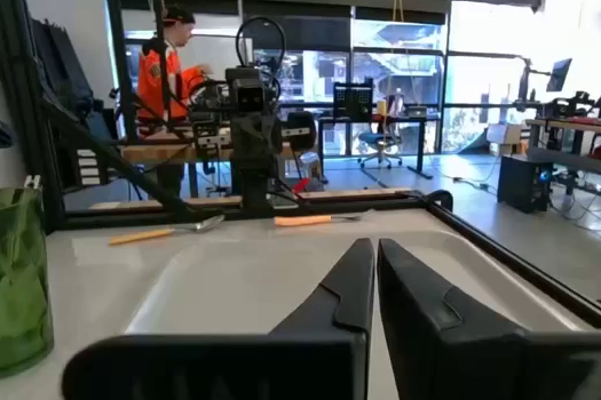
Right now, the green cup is 15in from the gripper tips.
